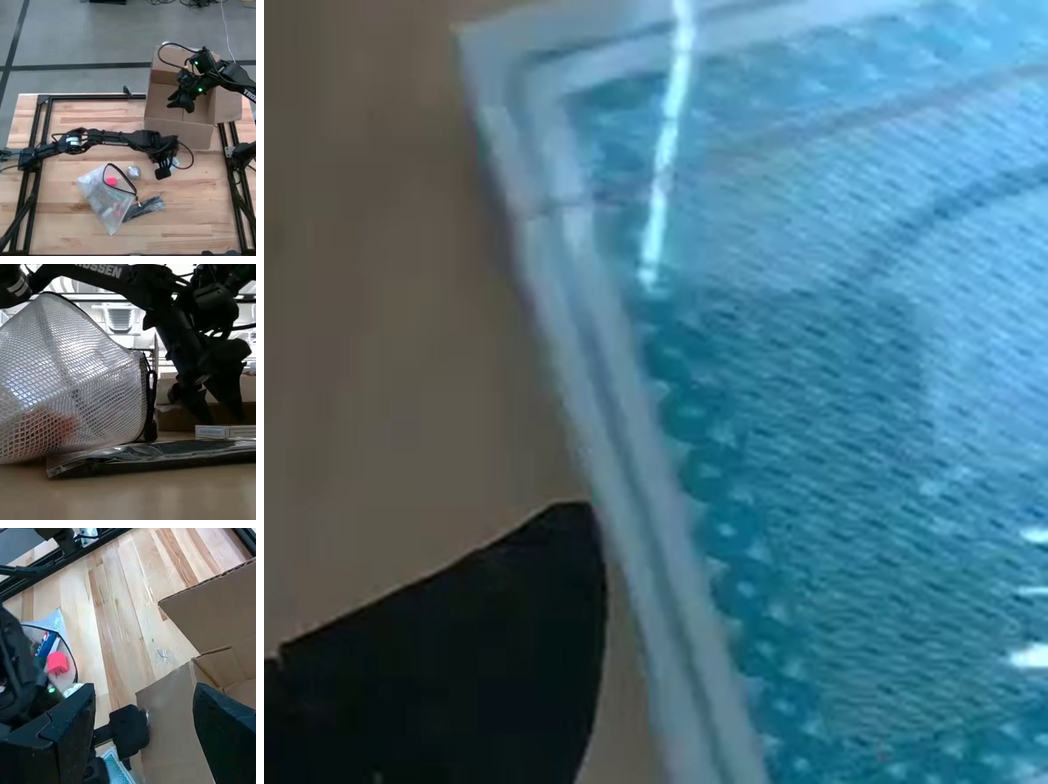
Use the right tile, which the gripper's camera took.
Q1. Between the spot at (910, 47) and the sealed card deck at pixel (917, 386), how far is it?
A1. Roughly 3.1 centimetres in a straight line.

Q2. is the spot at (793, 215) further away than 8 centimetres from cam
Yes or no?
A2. Yes.

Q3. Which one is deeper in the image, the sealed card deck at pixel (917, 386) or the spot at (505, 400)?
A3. It's the spot at (505, 400).

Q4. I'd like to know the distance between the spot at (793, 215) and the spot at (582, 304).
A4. I get 2.0 centimetres.

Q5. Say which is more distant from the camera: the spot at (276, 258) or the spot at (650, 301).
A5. The farther one is the spot at (276, 258).

